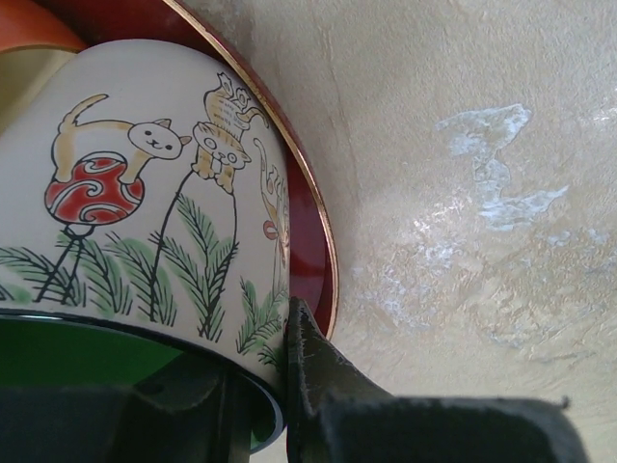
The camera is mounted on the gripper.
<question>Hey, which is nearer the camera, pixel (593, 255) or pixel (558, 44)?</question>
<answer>Pixel (558, 44)</answer>
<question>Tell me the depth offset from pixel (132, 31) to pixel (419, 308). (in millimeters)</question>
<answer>Approx. 62mm</answer>
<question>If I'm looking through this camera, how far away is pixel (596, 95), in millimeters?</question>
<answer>Approx. 146mm</answer>
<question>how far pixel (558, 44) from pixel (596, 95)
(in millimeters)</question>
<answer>Approx. 23mm</answer>
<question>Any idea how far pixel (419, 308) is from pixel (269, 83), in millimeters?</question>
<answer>Approx. 134mm</answer>
